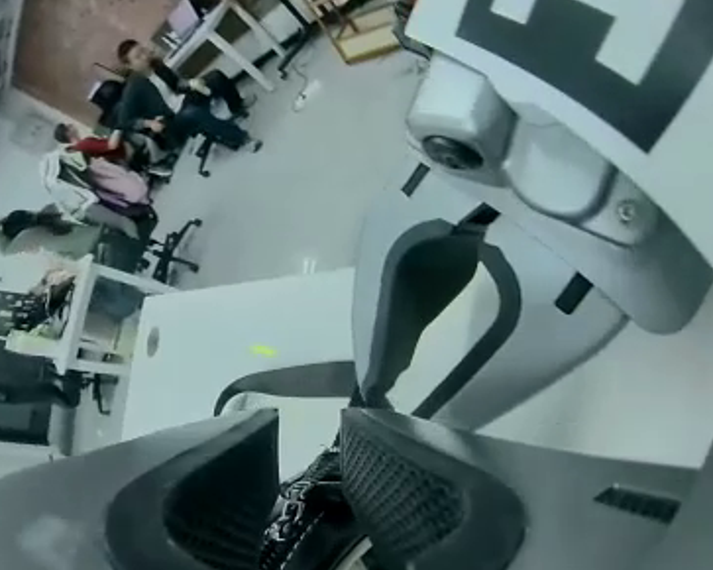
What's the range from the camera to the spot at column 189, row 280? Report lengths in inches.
Approximately 76.2 inches
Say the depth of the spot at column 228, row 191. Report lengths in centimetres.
Approximately 201.0 centimetres
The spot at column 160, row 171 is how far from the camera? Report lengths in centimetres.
Approximately 266.2 centimetres
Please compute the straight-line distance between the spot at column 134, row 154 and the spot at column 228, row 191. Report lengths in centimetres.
Approximately 160.9 centimetres
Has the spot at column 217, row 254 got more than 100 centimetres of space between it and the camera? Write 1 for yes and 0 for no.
1
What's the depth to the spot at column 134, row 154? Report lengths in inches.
Approximately 96.0 inches
